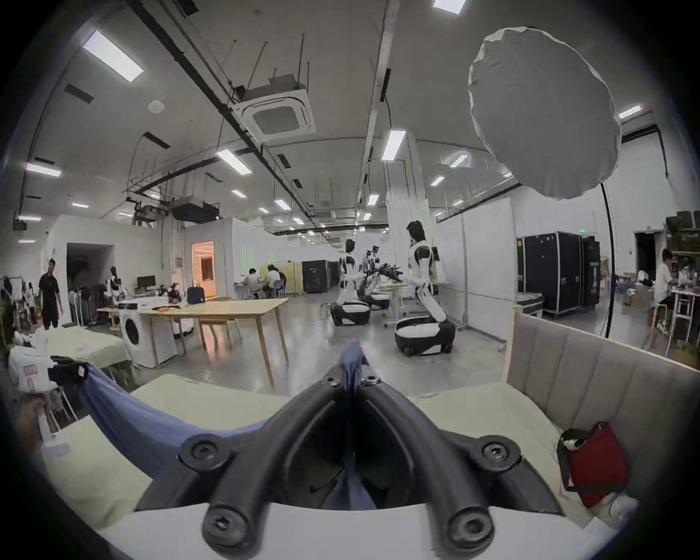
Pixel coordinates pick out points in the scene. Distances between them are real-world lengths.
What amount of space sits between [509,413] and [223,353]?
10.174 feet

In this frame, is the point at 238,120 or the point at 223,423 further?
the point at 238,120

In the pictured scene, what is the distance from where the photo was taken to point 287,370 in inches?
80.15

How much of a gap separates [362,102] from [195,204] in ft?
17.920

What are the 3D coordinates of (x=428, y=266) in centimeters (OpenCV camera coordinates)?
(82.2, -14.9, 207.9)

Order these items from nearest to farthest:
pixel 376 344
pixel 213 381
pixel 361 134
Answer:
pixel 213 381 → pixel 376 344 → pixel 361 134

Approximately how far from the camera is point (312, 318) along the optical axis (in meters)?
4.394

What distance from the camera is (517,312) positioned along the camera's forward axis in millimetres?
742

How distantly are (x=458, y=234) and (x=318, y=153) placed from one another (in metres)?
5.228

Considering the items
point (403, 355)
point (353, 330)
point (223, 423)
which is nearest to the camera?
point (223, 423)

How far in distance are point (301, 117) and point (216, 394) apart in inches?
130.06

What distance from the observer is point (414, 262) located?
87.65 inches

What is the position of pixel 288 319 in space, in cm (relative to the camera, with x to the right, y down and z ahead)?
(-133.1, 85.0, 432.2)

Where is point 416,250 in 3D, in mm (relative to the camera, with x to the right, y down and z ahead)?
(720, -325, 2170)

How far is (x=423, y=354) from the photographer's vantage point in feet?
7.109

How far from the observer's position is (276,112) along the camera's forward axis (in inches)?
82.92

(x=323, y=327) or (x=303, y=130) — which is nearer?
(x=303, y=130)

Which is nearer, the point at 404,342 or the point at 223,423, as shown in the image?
the point at 223,423

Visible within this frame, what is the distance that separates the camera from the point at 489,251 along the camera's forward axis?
2.261 m

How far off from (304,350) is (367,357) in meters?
0.891

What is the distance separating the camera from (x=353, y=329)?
3.407 metres

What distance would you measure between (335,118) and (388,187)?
2.451 meters

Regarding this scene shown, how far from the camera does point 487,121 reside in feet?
2.350
